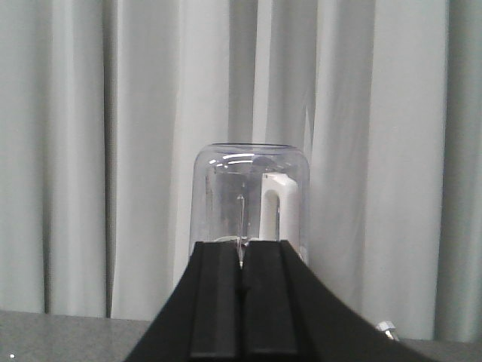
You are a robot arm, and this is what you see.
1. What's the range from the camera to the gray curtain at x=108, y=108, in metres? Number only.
0.746
